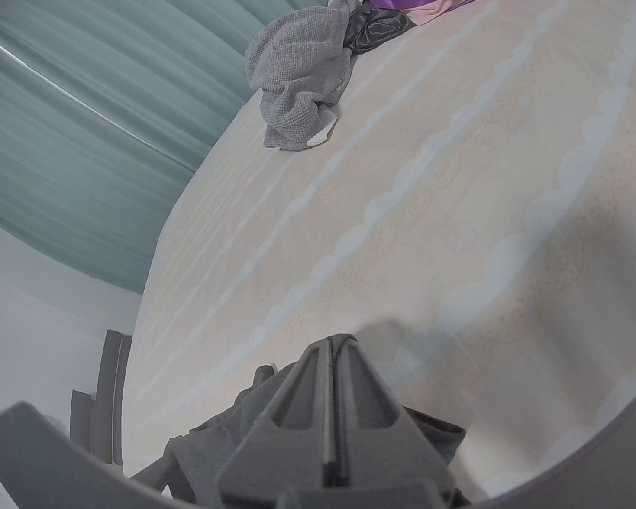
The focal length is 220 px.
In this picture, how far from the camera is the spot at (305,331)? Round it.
15 centimeters

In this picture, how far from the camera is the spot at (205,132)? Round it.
119 centimeters

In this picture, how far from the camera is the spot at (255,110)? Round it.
59 centimeters

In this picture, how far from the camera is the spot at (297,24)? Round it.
20 centimeters

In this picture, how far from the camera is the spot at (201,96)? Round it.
103 centimeters

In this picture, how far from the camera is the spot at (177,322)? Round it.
35 centimeters

